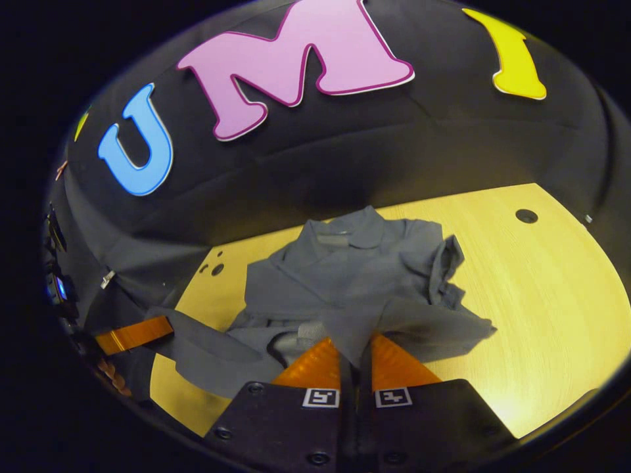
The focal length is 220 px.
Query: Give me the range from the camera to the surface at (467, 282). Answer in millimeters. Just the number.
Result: 264
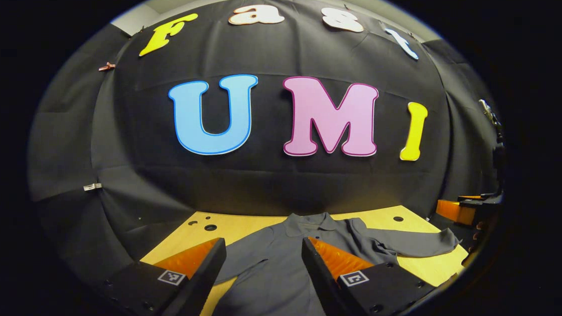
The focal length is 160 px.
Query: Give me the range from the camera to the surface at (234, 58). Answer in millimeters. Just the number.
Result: 462
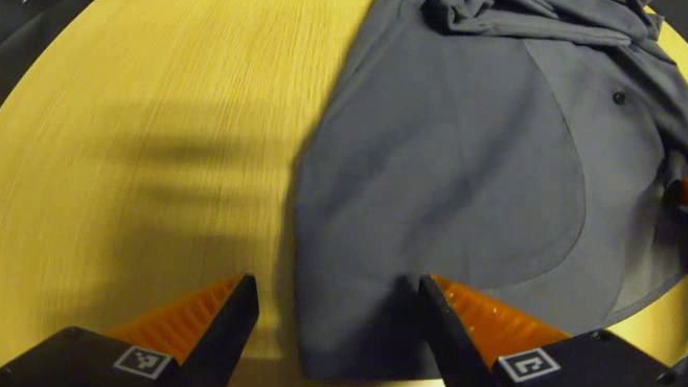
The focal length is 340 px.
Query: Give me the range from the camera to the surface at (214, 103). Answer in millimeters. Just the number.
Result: 216
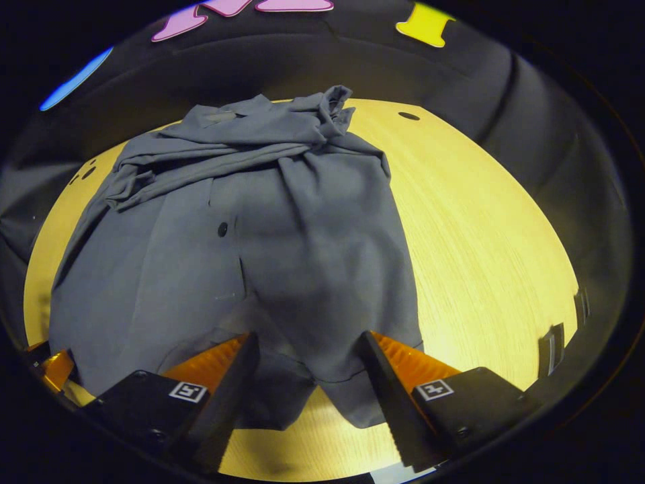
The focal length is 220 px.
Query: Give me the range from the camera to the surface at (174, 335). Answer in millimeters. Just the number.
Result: 122
